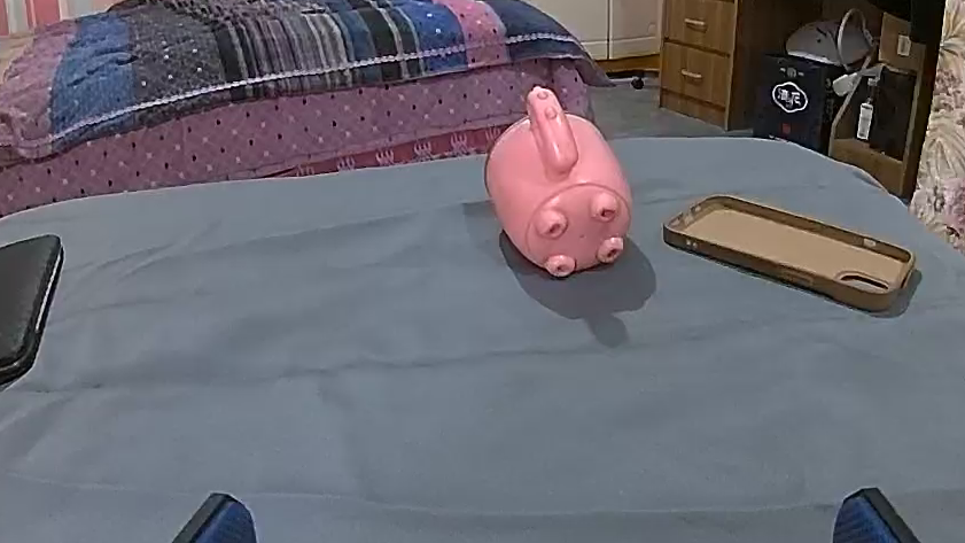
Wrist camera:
Compared with 0.036 m, is the pink piggy bank wider? True or false?
=> true
Which side of the image would the pink piggy bank move toward on its way to the brown phone case located at 856,269, the left or the right?
=> right
Toward the brown phone case located at 856,269, does the pink piggy bank need to move up or down in the image?
=> down
